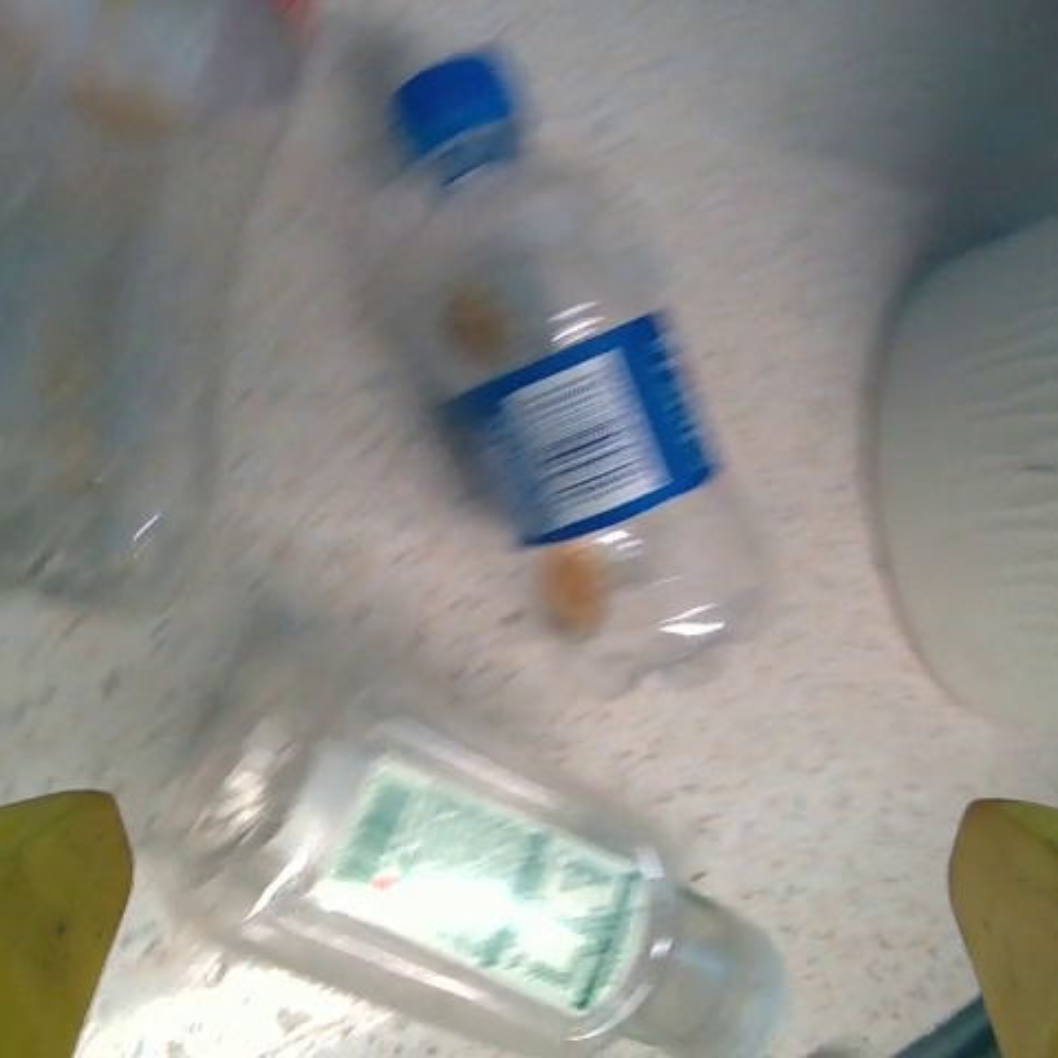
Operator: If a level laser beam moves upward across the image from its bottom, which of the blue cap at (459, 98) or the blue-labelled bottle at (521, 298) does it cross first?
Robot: the blue-labelled bottle
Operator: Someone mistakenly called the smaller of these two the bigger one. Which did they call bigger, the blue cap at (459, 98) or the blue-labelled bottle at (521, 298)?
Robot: the blue cap
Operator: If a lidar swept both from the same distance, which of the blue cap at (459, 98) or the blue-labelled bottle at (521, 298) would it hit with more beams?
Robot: the blue-labelled bottle
